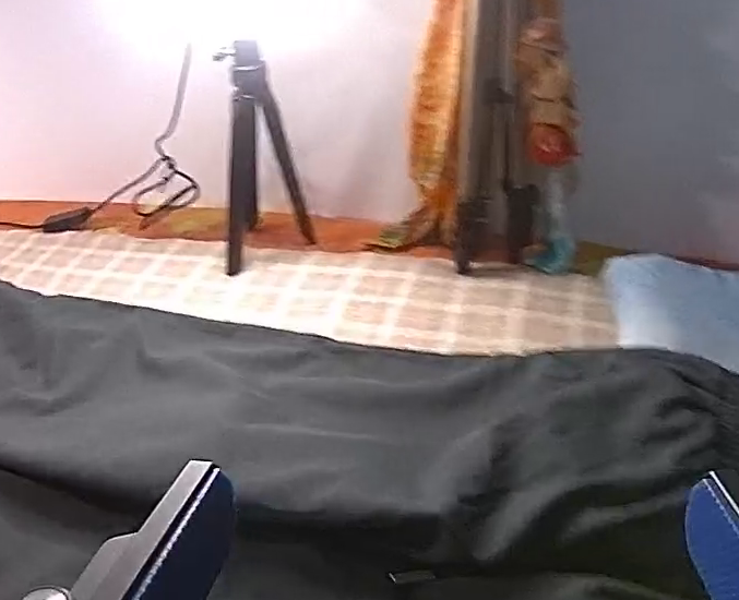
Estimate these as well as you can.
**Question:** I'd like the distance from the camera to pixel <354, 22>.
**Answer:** The depth is 0.583m.

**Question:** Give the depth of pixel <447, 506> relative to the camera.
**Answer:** 0.322m from the camera.

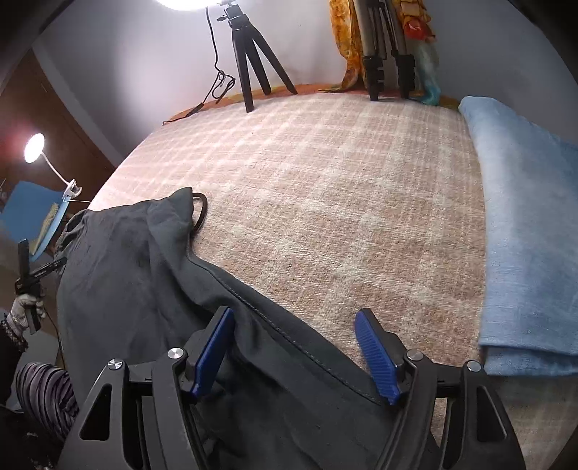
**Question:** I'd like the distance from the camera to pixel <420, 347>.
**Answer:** The depth is 0.099m.

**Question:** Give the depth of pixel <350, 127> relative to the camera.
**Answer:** 0.212m from the camera.

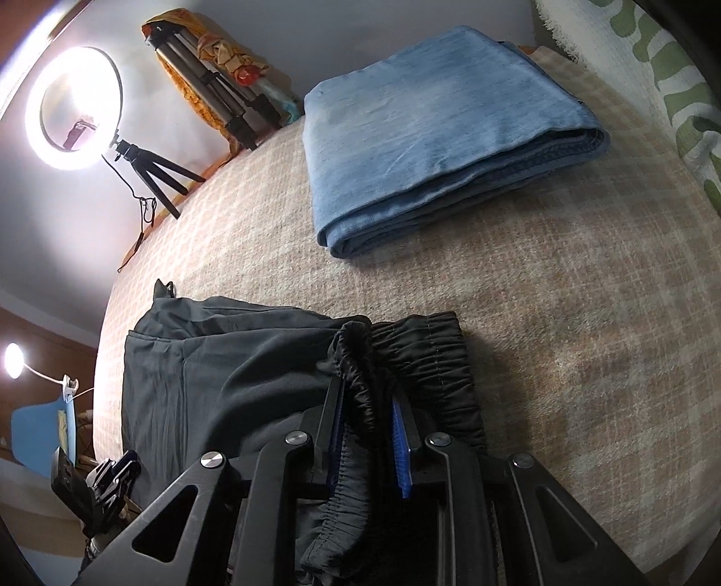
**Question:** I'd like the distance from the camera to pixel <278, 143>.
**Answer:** The depth is 0.326m.

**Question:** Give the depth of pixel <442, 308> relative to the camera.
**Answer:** 0.158m from the camera.

